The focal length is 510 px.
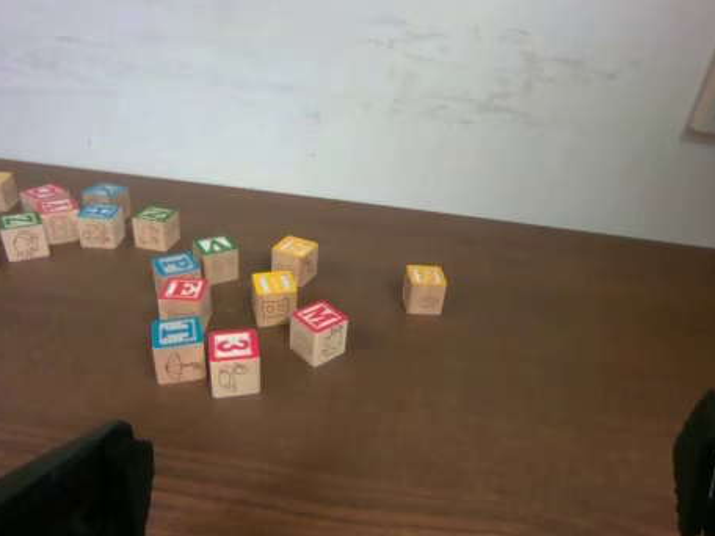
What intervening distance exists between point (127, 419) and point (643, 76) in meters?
0.575

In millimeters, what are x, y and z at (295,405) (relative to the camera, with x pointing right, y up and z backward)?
(-40, -89, -333)

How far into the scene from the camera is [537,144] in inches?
22.52

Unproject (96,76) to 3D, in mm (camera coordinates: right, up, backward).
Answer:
(-288, 213, -578)

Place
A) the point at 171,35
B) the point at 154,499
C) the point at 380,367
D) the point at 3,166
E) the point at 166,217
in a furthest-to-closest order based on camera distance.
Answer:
1. the point at 3,166
2. the point at 171,35
3. the point at 166,217
4. the point at 380,367
5. the point at 154,499

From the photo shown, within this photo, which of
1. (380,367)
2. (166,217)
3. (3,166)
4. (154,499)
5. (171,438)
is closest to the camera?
(154,499)

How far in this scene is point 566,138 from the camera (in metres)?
0.566

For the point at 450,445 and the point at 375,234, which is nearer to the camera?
the point at 450,445

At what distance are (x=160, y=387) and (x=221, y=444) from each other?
6.4 centimetres

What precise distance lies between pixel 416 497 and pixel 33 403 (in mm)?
235

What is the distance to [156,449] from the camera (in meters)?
0.296

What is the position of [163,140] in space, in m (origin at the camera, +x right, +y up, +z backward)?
(-0.226, 0.150, -0.609)

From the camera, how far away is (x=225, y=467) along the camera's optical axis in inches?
11.36

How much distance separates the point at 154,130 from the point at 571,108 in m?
0.476

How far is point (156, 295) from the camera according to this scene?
42.3 cm

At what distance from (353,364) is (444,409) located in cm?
7.4

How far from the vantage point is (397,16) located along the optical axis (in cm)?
51.8

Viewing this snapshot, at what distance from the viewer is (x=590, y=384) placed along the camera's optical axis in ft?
1.227

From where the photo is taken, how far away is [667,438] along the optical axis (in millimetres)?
333

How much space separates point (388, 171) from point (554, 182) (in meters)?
0.199

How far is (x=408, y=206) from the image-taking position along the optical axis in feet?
2.049

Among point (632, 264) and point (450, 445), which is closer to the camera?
point (450, 445)

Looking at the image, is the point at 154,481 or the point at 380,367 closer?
the point at 154,481
